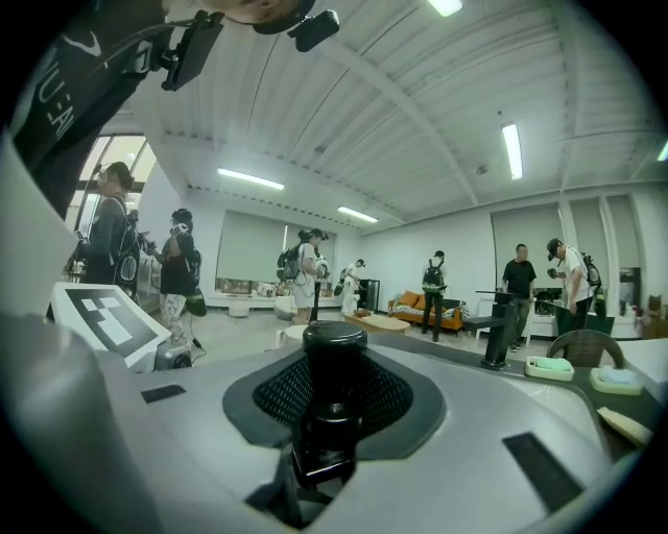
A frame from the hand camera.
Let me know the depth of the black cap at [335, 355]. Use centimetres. 9.0 cm.
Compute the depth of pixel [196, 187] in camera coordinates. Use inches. 111.6 in.
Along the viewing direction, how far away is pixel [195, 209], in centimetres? 299.5 cm.
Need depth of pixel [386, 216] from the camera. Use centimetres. 419.1 cm.
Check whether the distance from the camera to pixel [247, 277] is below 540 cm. Yes.
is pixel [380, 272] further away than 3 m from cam Yes.
